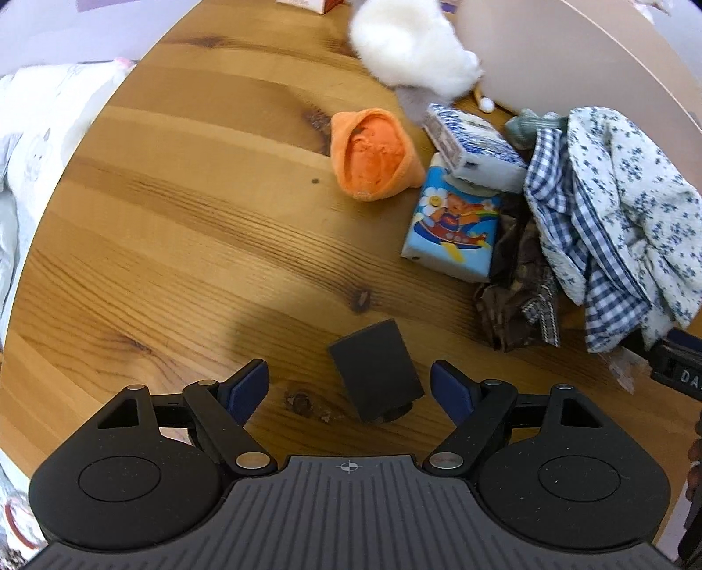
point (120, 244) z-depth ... 16.7 cm
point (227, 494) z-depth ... 5.1 cm
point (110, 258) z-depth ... 16.5 cm
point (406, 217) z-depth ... 18.6 cm
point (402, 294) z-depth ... 18.0 cm
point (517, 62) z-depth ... 16.0 cm
